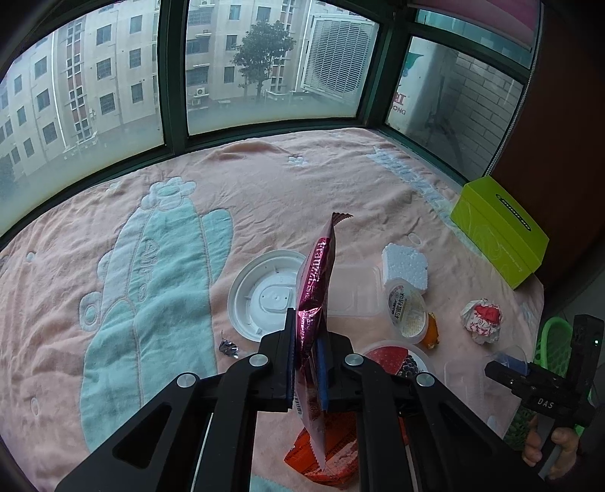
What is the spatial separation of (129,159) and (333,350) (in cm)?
54.5

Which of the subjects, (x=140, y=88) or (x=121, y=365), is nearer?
(x=121, y=365)

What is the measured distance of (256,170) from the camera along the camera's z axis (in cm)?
39.9

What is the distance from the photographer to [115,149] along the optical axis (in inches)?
13.42

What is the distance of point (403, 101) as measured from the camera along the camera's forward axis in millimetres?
764

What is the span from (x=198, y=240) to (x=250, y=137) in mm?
339

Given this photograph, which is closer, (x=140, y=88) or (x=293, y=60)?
(x=140, y=88)

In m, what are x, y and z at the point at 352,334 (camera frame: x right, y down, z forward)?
(0.053, 0.080, 0.228)

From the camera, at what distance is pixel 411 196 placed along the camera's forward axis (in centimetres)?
41.7

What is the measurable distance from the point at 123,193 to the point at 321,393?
1.454 ft

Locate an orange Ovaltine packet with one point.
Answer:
(329, 454)

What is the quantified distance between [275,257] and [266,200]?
0.137 meters

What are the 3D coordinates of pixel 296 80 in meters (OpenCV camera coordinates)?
(-0.014, -0.468, 0.487)

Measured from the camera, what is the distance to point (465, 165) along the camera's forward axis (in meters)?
0.919

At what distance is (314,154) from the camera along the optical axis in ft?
1.537

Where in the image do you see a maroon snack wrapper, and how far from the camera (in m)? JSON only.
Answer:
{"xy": [316, 288], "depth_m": 0.103}

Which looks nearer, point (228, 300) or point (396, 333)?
point (396, 333)

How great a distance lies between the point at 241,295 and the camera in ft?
0.773

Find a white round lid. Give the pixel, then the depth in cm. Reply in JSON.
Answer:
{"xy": [265, 299], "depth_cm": 22.6}

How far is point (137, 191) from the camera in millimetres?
327

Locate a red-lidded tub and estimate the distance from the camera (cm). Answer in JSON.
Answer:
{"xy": [393, 360], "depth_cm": 18.0}
